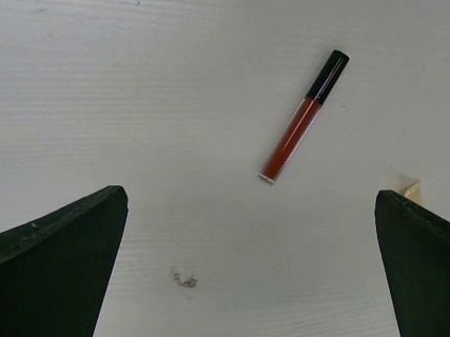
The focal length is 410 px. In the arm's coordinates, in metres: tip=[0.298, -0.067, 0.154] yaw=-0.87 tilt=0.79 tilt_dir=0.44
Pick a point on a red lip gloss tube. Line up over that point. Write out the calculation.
Red lip gloss tube: at (336, 63)
Where the gripper would land: (205, 149)
Gap right in the picture ≈ 0.089 m
Gap up in the picture ≈ 0.058 m
Picture right, in the arm's axes = (cos(yaw), sin(yaw)) = (cos(-0.87), sin(-0.87)) = (0.645, -0.764)
Picture up, in the arm's axes = (-sin(yaw), cos(yaw)) = (0.764, 0.645)
Move = gap right × picture right + gap up × picture up = 0.089 × (0.645, -0.764) + 0.058 × (0.764, 0.645) = (0.102, -0.031) m
Target = tip + move = (0.298, -0.067) + (0.102, -0.031) = (0.400, -0.098) m
Distance to move = √(0.102² + (-0.031)²) = 0.107 m
Lined up before the move (within 0.02 m)? 0.107 ≥ 0.02, so no
